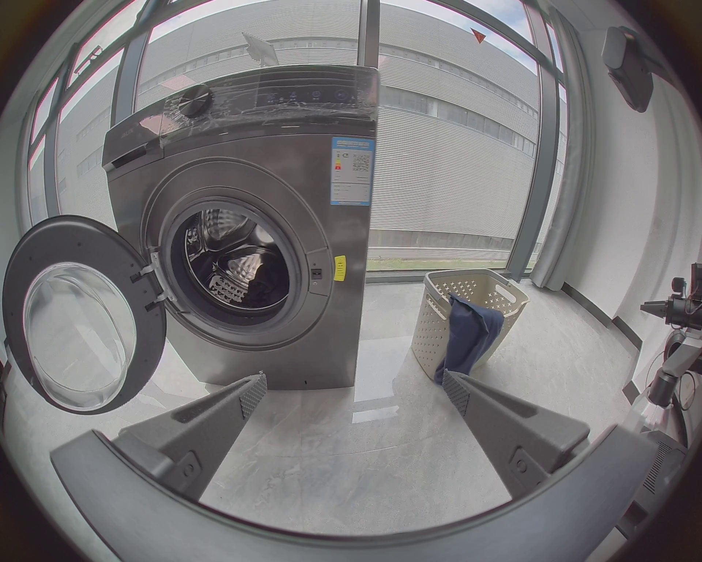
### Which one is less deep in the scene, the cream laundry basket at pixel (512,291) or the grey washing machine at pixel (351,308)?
the grey washing machine

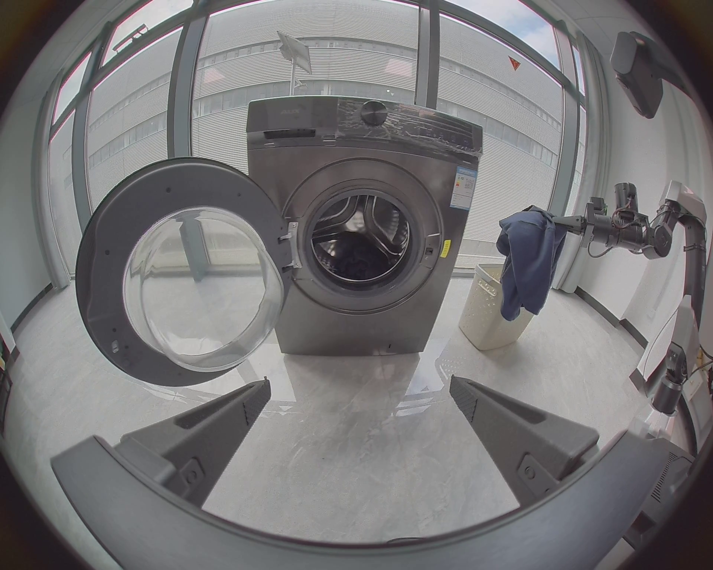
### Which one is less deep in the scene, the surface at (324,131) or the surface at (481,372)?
the surface at (324,131)

